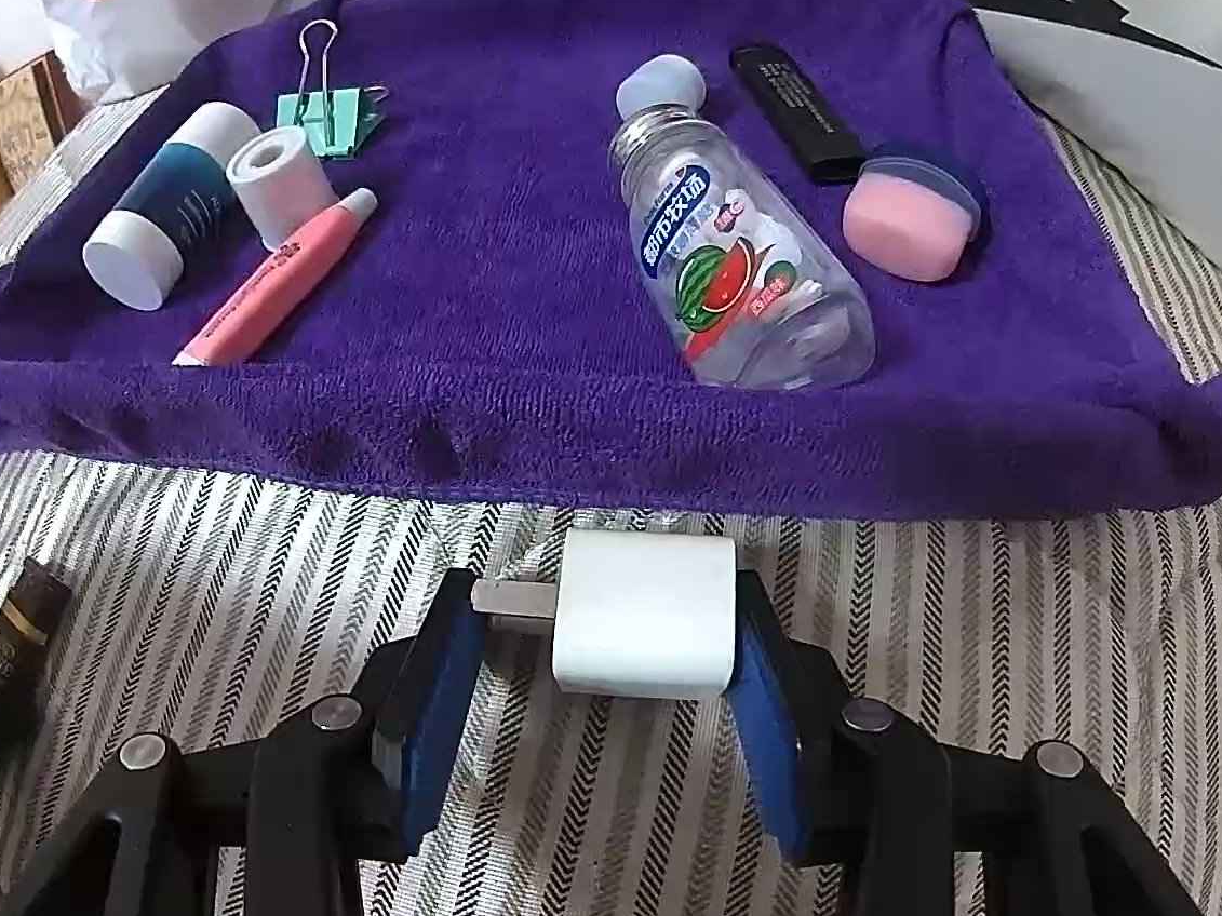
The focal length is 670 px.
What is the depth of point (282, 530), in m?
0.142
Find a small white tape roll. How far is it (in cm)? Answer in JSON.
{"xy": [279, 183], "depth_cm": 17.1}
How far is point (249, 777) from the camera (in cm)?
6.8
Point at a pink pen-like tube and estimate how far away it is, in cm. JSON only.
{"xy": [279, 285], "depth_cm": 16.7}
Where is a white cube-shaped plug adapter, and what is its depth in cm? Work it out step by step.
Pixel: (645, 602)
Edges: (558, 609), (733, 620)
Size in pixels = sqrt((733 - 558)^2 + (620 - 609)^2) = 175 px
Real size ≈ 2.7 cm
Distance = focal length * real size / size in pixels = 670 * 2.7 / 175 = 10.3 cm
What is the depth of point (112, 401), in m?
0.129
